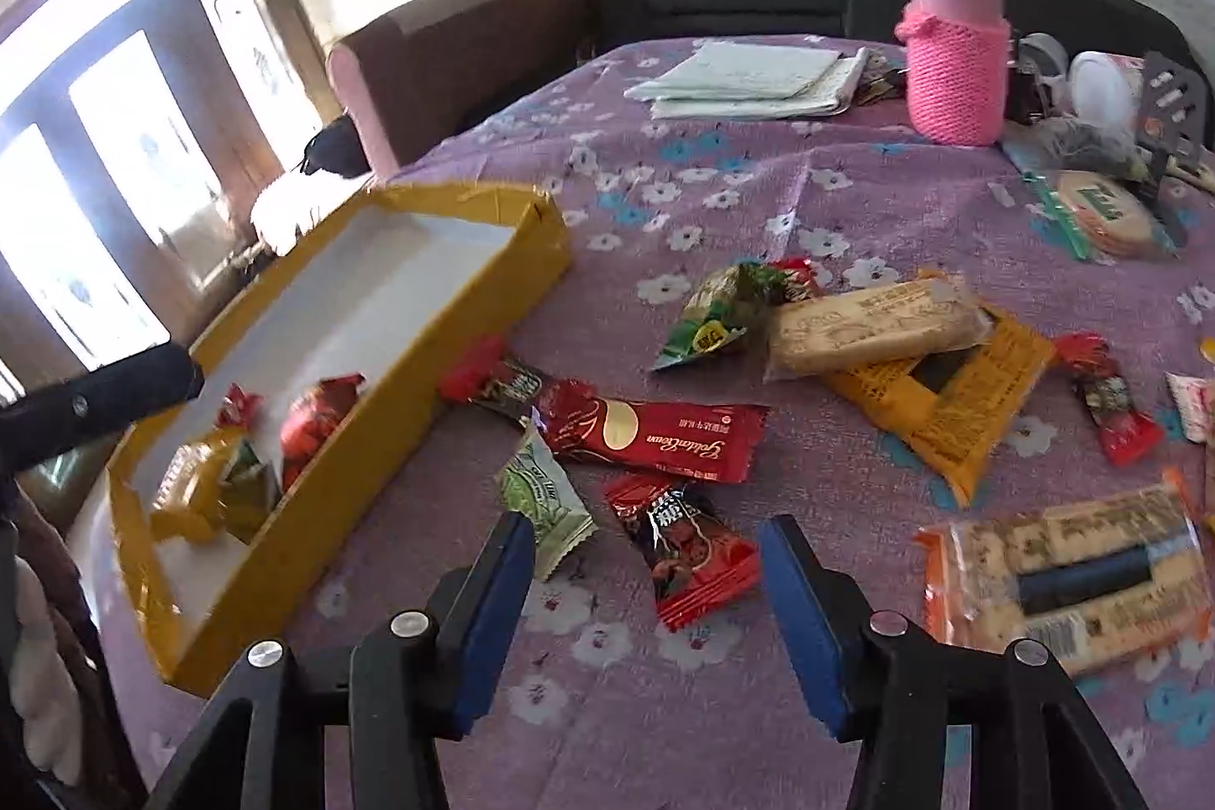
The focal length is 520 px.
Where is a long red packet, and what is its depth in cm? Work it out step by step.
Pixel: (654, 439)
Opposite edges: (649, 471), (653, 401)
Size in the image = sqrt((653 - 649)**2 + (471 - 401)**2) = 70 px
Physical size ~ 2.7 cm
Depth = focal length * physical size / size in the image = 520 * 2.7 / 70 = 20.1 cm
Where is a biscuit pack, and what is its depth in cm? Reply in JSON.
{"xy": [873, 326], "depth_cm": 17.6}
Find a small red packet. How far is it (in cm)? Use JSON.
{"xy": [688, 549], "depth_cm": 15.4}
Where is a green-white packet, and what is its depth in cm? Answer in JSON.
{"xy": [545, 494], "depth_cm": 17.6}
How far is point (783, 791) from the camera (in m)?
0.11
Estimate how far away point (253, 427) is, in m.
0.25
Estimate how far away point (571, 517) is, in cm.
17.0
